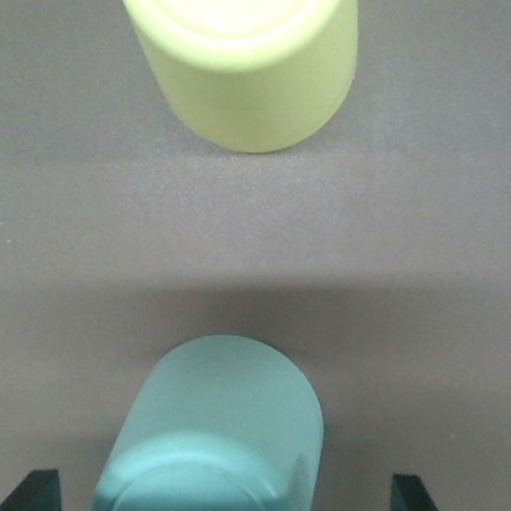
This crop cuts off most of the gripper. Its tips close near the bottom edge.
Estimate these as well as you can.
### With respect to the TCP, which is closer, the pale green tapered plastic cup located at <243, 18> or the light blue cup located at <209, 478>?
Go with the light blue cup.

